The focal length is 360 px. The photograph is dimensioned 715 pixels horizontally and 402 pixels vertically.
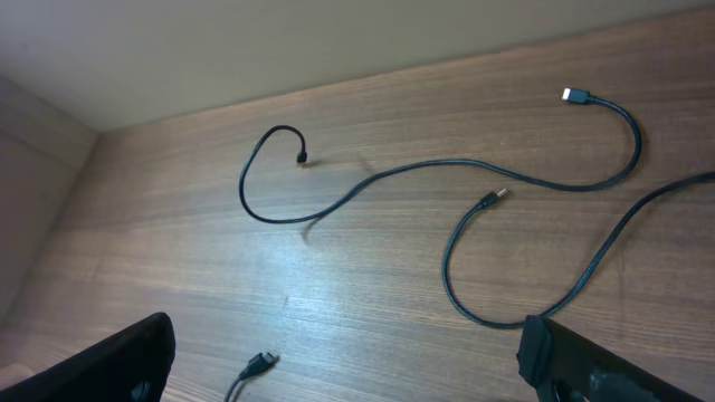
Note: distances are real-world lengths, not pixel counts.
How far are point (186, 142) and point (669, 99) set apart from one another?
0.793 meters

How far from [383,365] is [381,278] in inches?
3.89

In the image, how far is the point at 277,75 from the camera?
649 mm

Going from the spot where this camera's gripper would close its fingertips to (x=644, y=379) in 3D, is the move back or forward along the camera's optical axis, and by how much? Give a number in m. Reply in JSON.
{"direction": "back", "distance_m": 0.032}

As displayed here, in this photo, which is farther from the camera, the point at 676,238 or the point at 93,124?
the point at 93,124

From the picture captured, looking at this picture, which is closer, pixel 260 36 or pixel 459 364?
pixel 459 364

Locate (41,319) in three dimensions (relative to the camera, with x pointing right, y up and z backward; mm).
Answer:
(-628, -241, -722)

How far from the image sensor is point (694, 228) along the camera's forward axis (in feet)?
1.101

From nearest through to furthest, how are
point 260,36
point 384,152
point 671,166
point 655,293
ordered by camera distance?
1. point 655,293
2. point 671,166
3. point 384,152
4. point 260,36

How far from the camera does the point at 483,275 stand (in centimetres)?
39.9

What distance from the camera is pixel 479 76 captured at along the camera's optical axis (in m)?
0.512

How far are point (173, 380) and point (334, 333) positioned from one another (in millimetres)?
266

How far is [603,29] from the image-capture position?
45.9cm

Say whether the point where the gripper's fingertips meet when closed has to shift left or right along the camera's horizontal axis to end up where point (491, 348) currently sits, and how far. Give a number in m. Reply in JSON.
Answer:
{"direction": "right", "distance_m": 0.140}

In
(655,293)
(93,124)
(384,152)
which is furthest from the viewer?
(93,124)

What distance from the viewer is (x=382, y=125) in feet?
1.803

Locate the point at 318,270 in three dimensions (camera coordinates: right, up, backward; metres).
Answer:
(-0.047, -0.095, -0.491)

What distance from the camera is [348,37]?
545 mm

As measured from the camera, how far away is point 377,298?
1.442 ft

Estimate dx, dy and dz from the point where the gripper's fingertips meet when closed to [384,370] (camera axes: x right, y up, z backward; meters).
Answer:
(0.035, -0.154, -0.306)

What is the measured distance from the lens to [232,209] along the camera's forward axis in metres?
0.616

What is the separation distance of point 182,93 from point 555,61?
67.5cm

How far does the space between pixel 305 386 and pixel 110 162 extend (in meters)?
0.760

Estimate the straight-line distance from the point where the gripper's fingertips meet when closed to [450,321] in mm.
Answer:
331

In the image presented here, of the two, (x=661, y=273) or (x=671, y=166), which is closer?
(x=661, y=273)

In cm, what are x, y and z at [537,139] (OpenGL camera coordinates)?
(22.3, 7.4, -43.6)

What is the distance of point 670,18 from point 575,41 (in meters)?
0.097
